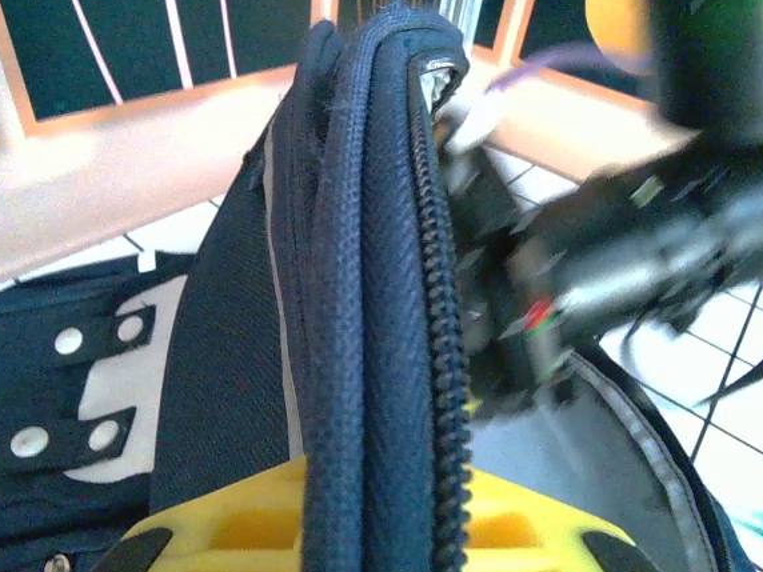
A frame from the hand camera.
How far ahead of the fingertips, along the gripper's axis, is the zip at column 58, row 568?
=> 10.4 cm
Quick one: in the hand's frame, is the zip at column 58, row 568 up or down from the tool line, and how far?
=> 17.6 cm down
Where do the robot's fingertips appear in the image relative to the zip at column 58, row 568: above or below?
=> above
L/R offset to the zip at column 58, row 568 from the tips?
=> 15.9 cm to the left
